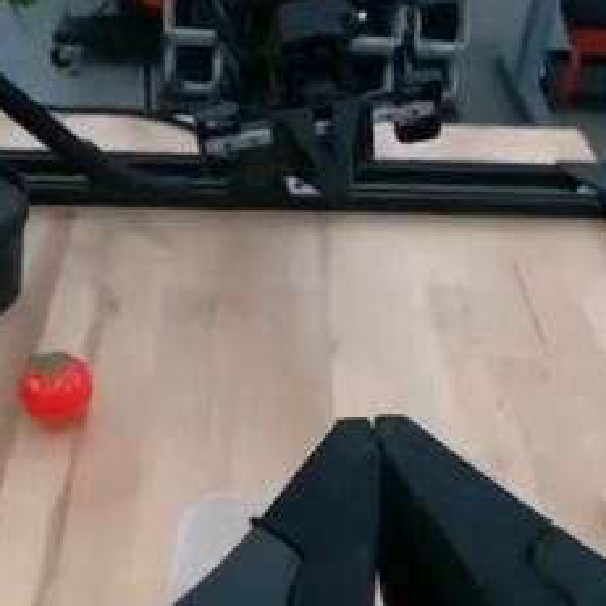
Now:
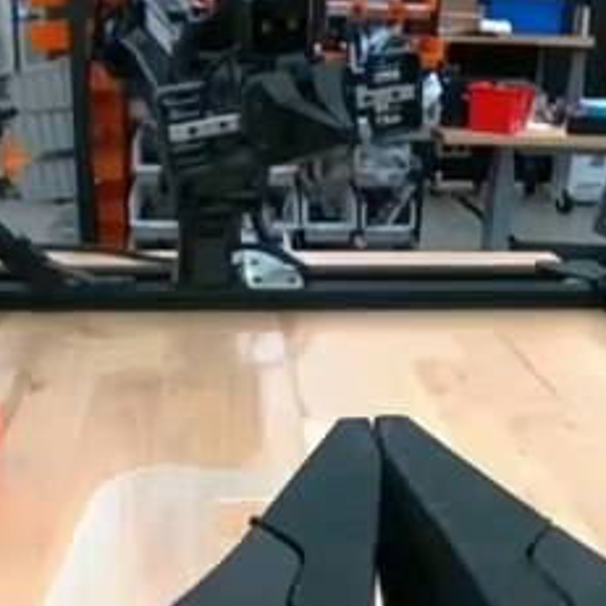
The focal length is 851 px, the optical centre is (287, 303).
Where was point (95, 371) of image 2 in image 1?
[160, 288]
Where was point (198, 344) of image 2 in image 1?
[244, 256]
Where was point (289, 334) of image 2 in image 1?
[324, 245]
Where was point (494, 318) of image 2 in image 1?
[507, 228]
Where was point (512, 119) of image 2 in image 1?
out of view
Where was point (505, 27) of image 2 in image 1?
out of view
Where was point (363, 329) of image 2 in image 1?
[389, 240]
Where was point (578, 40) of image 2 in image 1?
out of view
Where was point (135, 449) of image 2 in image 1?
[197, 386]
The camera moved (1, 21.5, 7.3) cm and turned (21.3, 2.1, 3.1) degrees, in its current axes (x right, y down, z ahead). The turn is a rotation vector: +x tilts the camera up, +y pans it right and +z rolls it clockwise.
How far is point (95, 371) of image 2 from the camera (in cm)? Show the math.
Same point in image 1: (160, 288)
Lens distortion: small
With the camera's turn undone = (160, 288) rotated by (-21.3, -2.1, -3.1) degrees = (126, 627)
Disparity in y = 627 - 371 = 256 px
Pixels from centre = 627 - 303 = 324 px
Depth = (focal length * move down - pixels from centre * move ahead) / disparity = (851 * 21.5 - 324 * 7.3) / 256 = (18296.5 - 2365.2) / 256 = 15931.3 / 256 = 62.2 cm
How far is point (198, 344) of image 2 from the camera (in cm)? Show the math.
Same point in image 1: (244, 256)
Lens distortion: small
With the camera's turn undone = (244, 256) rotated by (-21.3, -2.1, -3.1) degrees = (216, 585)
Disparity in y = 585 - 344 = 241 px
Pixels from centre = 585 - 303 = 282 px
Depth = (focal length * move down - pixels from centre * move ahead) / disparity = (851 * 21.5 - 282 * 7.3) / 241 = (18296.5 - 2058.6) / 241 = 16237.9 / 241 = 67.4 cm
